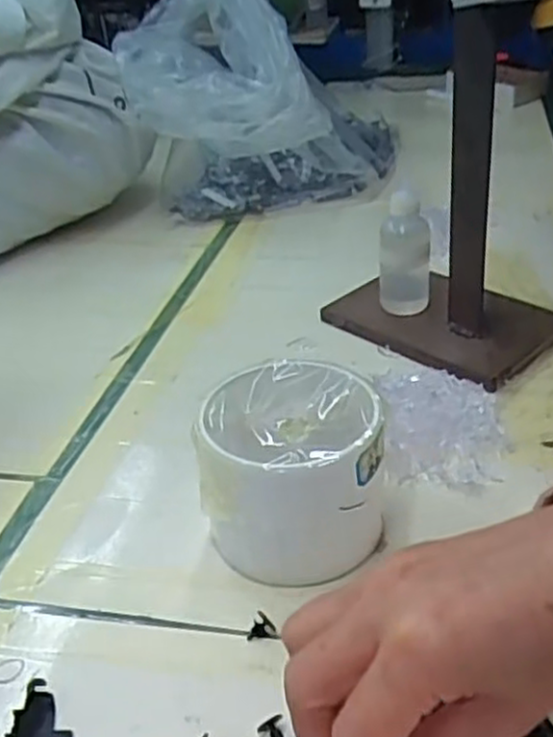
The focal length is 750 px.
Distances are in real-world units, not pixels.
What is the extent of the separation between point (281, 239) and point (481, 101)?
11.52 inches

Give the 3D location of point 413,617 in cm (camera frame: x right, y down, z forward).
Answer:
(3.9, 7.1, 21.5)

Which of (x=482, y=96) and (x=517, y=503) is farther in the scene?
(x=482, y=96)

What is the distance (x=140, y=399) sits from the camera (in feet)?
1.611

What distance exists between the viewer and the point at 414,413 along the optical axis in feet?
1.442

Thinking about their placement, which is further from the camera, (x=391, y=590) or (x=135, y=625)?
(x=135, y=625)

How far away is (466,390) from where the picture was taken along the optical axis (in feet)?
1.523

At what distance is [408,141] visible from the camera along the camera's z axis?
2.955 feet

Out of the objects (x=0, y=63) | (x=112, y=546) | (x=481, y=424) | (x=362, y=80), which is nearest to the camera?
(x=112, y=546)

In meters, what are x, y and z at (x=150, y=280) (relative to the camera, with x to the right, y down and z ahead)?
(-0.109, -0.076, 0.659)

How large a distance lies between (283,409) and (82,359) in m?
0.228

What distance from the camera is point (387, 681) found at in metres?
0.212

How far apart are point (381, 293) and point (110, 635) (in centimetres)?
31.6

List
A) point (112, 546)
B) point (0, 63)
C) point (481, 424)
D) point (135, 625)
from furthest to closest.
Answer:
point (0, 63)
point (481, 424)
point (112, 546)
point (135, 625)

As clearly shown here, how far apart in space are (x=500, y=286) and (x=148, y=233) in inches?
13.51

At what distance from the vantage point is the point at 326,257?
0.657 metres

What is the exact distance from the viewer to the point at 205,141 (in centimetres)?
69.4

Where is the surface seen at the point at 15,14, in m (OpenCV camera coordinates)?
(-0.206, -0.280, 0.604)

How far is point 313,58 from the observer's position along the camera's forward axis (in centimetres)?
123.0

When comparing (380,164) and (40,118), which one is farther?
(380,164)

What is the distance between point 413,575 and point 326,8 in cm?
128.8

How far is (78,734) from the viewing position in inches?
11.77

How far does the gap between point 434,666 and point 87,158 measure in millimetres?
582
